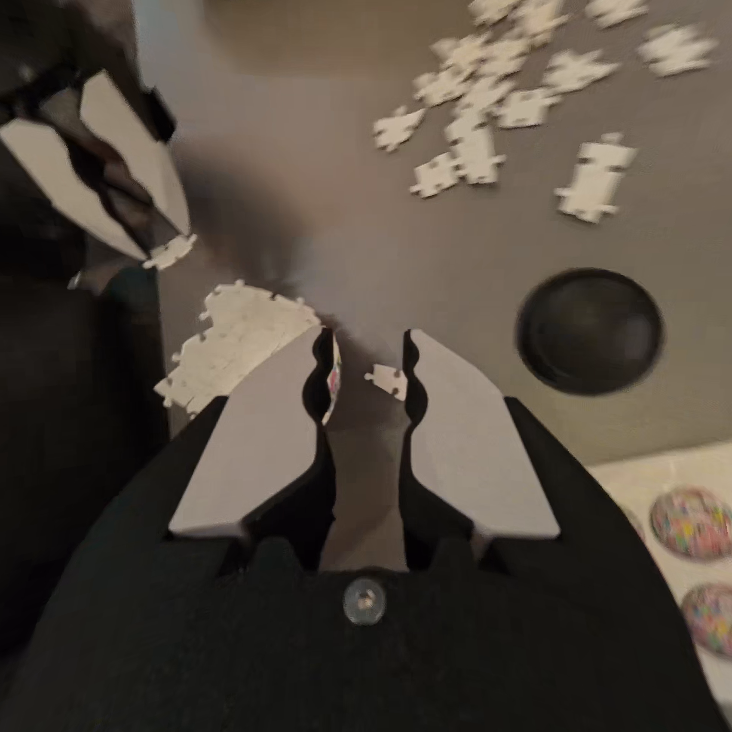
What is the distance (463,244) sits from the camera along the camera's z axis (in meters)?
0.27

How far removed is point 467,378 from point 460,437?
2.5 centimetres

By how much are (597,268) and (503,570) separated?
255 millimetres

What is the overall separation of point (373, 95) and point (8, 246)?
0.38 meters

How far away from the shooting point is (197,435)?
81 millimetres

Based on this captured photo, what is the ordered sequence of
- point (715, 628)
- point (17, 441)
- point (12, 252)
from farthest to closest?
1. point (12, 252)
2. point (17, 441)
3. point (715, 628)

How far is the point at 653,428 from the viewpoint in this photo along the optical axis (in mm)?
231

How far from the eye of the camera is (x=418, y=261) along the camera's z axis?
28.0 centimetres

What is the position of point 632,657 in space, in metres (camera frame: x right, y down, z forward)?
(0.037, 0.040, 0.047)

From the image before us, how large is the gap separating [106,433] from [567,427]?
39.8 centimetres

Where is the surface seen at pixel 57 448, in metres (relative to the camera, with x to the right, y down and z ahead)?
(-0.257, 0.069, 0.295)

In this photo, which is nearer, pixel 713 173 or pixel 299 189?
pixel 713 173

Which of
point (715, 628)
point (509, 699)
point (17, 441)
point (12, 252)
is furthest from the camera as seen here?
point (12, 252)

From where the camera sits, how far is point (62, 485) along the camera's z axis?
0.947 ft

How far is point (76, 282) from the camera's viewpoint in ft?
1.36

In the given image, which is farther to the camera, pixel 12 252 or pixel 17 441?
pixel 12 252

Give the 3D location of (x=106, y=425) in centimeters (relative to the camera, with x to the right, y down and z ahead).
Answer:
(-24.6, 5.6, 33.5)

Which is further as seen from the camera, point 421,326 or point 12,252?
point 12,252

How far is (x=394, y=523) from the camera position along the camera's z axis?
0.892 feet

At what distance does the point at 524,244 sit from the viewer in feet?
0.85

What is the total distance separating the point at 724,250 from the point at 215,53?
18.45 inches

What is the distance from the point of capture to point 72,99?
0.705ft

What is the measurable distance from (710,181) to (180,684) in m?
0.36
